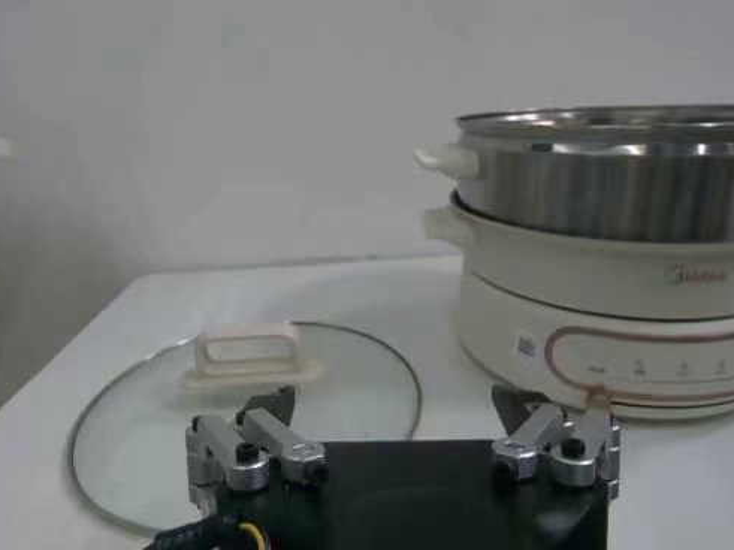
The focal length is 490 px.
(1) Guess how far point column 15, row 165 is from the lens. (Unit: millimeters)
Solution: The camera is 691 mm from point column 15, row 165.
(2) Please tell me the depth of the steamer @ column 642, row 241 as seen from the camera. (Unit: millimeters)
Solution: The camera is 314 mm from the steamer @ column 642, row 241.
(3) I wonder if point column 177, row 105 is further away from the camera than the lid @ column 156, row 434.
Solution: yes
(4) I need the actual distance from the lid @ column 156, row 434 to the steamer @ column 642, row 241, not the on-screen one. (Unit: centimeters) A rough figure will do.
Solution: Just about 38 cm.
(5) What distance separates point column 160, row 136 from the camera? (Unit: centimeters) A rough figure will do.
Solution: The depth is 69 cm.
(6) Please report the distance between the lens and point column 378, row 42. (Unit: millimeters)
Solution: I'd estimate 665 mm.
